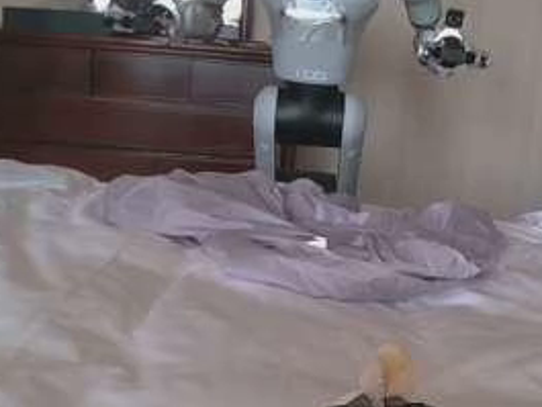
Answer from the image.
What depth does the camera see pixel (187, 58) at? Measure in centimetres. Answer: 298.2 centimetres
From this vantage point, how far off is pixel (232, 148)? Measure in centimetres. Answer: 304.6 centimetres
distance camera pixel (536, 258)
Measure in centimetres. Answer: 123.6 centimetres
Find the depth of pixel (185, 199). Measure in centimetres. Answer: 115.9 centimetres
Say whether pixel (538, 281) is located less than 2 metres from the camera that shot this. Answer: yes
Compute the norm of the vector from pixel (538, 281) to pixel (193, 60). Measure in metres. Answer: 2.141 metres
